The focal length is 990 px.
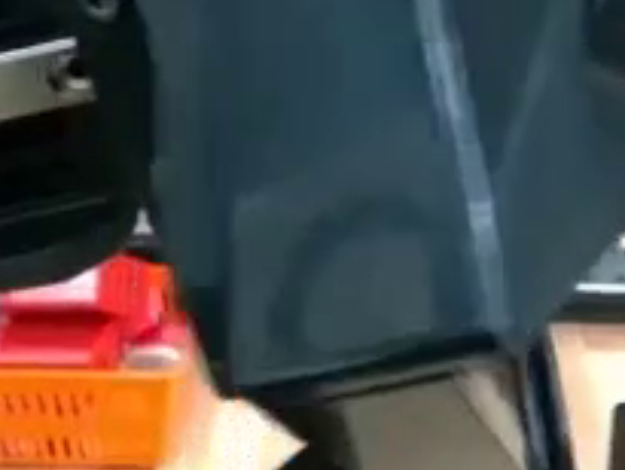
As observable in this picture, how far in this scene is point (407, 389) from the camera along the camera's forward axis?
0.229 feet

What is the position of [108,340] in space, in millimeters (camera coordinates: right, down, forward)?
(-92, 49, 471)

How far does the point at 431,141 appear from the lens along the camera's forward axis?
72mm

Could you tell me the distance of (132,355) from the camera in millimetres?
483

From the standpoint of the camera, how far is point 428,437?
0.251ft

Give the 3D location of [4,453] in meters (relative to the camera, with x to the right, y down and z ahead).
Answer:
(-0.141, 0.101, 0.475)

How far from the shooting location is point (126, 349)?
48.1 cm

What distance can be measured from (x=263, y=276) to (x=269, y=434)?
1.437ft

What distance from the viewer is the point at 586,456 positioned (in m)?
0.472

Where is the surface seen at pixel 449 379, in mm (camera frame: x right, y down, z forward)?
(10, 10, 69)

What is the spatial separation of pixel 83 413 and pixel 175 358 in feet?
0.165

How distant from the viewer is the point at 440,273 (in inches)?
2.70

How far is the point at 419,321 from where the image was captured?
0.222 feet

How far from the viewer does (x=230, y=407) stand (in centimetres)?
52.1
